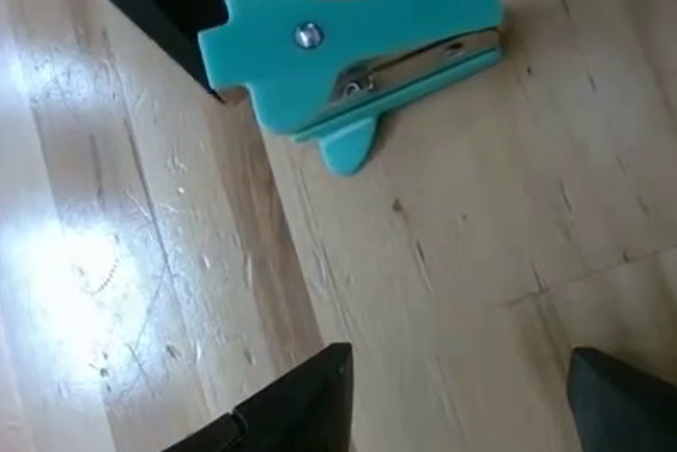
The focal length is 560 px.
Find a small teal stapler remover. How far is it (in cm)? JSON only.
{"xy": [334, 57], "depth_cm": 9.7}
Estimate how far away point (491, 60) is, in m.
0.116
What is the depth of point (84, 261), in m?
0.175
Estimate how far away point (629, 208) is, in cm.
10.8
